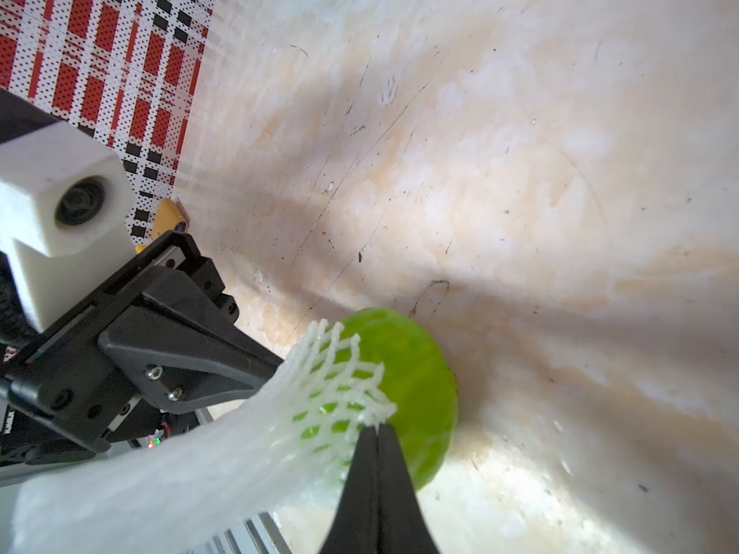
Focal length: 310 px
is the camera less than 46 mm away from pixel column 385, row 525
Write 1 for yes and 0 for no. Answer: 0
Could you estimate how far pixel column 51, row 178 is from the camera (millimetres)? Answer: 94 mm
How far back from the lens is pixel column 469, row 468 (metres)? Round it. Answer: 0.15 m
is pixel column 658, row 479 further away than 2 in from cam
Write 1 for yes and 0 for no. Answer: 1
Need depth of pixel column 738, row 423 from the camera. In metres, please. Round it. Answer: 0.09 m
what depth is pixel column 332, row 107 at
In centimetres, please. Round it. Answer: 26 cm
